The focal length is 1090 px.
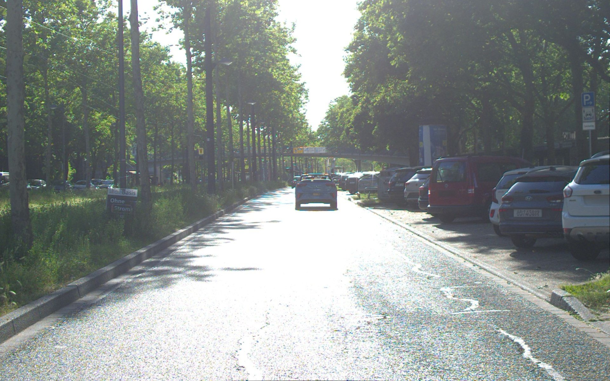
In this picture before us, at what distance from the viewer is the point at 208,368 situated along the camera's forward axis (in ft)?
27.9

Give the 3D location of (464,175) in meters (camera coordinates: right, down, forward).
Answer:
(4.36, -0.30, 29.38)

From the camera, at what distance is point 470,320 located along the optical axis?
1115 centimetres

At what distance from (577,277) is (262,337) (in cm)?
649

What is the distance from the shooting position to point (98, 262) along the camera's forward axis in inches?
649

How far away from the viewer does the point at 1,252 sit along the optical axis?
1353 centimetres

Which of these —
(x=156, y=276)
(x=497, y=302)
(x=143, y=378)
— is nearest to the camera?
(x=143, y=378)

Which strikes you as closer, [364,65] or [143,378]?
[143,378]

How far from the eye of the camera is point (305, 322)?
11.1 meters

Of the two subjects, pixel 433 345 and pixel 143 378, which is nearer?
pixel 143 378

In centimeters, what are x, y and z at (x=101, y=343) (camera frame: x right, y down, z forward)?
(-179, 139, 971)

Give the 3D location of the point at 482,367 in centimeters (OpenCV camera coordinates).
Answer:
(142, 142, 859)

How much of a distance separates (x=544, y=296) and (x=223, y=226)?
17614 millimetres

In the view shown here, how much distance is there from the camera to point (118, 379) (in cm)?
800

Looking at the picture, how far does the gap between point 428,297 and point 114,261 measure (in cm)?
579

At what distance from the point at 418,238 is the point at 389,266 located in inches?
301

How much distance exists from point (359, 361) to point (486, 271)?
8.08 m

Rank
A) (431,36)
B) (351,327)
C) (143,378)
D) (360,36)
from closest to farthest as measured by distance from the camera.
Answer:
(143,378) → (351,327) → (431,36) → (360,36)

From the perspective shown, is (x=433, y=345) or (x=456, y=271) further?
(x=456, y=271)

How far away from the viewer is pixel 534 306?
12.5 meters

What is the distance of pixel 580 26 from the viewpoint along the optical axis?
43691 mm

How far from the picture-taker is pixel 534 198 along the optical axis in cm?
1909

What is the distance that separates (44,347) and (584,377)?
451 centimetres
